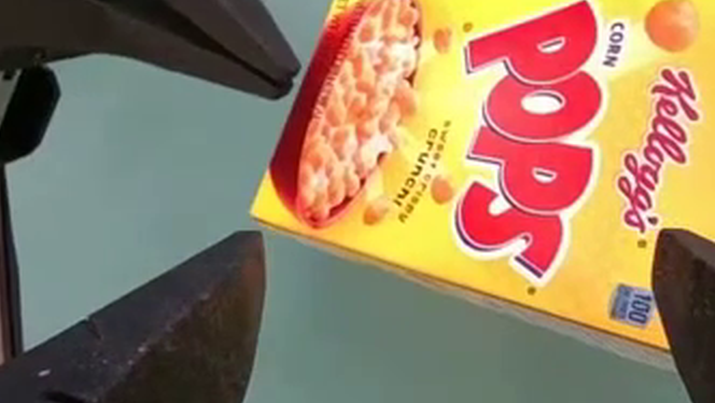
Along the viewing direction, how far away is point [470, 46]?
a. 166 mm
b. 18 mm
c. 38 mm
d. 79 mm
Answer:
a
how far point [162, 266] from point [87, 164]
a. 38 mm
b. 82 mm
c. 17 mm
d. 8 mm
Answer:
b
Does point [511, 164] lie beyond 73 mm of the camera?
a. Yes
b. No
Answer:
a
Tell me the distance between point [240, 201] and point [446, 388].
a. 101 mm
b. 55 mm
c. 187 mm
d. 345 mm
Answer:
a
